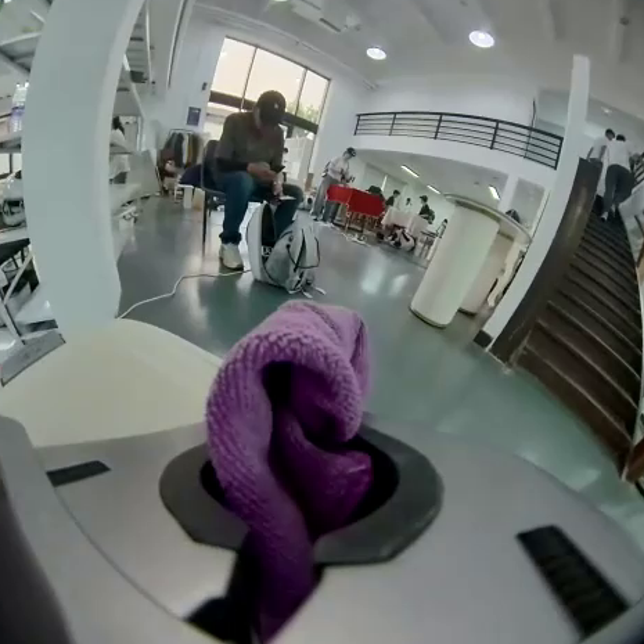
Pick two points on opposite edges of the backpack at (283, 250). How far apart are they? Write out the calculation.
True span ~ 43.6 cm
Edges: (247, 236), (319, 264)
Apparent span = sqrt((319 - 247)**2 + (264 - 236)**2) = 77 px
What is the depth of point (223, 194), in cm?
131.5
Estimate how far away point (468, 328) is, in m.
1.369
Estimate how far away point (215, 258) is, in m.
1.371
